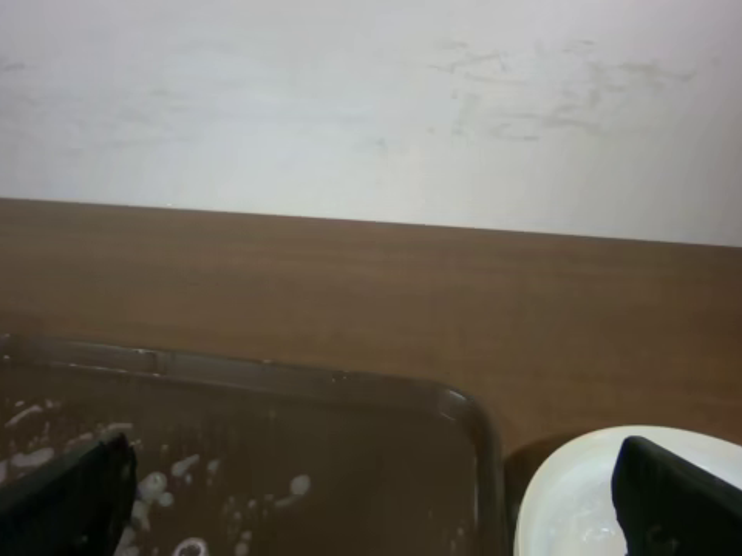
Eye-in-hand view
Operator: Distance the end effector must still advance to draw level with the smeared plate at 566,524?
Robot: 4.5 in
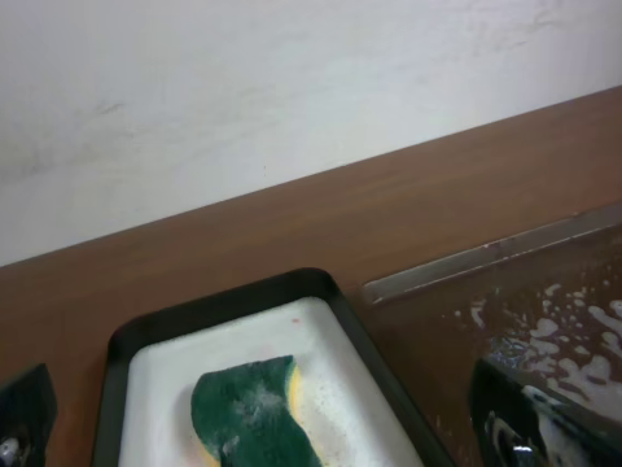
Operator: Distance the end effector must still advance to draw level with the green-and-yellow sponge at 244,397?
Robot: 4.9 in
